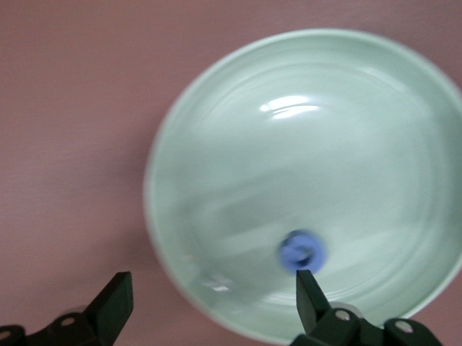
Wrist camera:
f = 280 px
Where is the pale mint green round plate at (325, 131) relative to my fingertips, in my own frame? A rough figure will do.
69 millimetres right; 85 millimetres up; 22 millimetres forward
